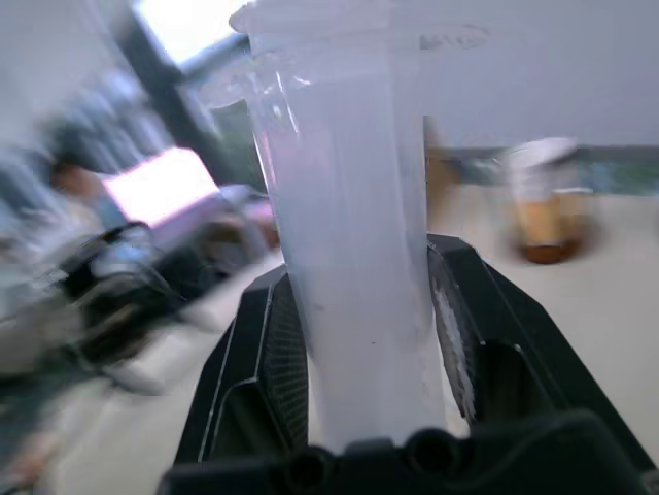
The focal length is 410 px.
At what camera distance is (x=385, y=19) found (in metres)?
0.071

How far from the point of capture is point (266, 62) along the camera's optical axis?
74mm

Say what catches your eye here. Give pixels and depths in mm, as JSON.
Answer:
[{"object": "syringe", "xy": [350, 226], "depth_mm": 82}]

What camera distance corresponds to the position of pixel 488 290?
0.223 ft

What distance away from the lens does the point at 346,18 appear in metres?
0.072

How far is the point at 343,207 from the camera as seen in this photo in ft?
0.265

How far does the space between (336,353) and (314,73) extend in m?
0.059

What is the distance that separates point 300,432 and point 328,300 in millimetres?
28

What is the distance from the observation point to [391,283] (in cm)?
8.6

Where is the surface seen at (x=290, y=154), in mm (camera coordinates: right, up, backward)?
(-6, 18, -79)

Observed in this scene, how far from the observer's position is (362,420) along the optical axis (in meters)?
0.097

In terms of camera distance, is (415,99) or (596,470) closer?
(596,470)

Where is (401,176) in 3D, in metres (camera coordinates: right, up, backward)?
(0.015, 0.014, -0.080)

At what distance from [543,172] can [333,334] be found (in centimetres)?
41.9

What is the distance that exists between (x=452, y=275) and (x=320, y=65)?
0.044 metres

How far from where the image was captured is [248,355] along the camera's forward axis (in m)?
0.066

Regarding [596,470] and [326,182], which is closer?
[596,470]

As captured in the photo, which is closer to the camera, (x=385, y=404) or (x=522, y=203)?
(x=385, y=404)
